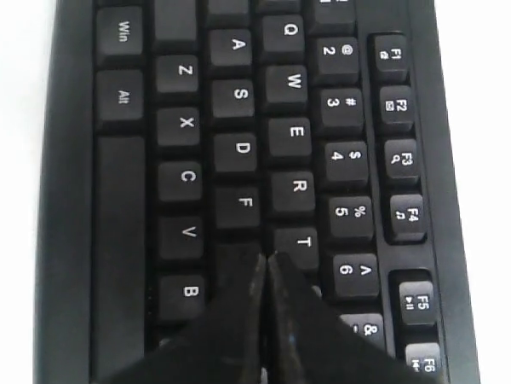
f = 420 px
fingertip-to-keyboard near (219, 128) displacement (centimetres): 2 left, 4 up, 4 forward
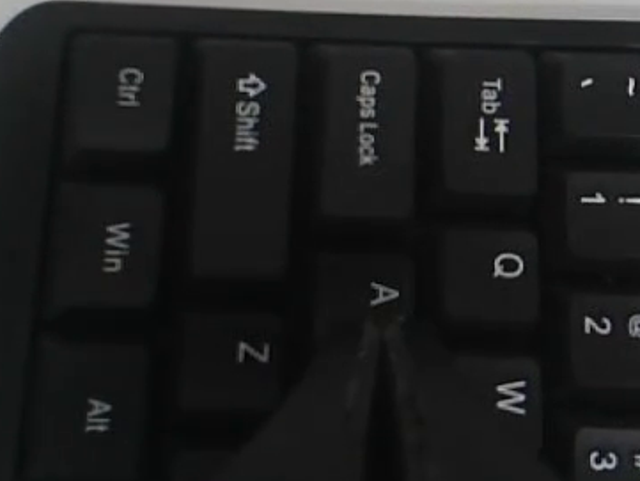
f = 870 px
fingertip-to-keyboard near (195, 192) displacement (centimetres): 3 left, 3 up, 2 forward
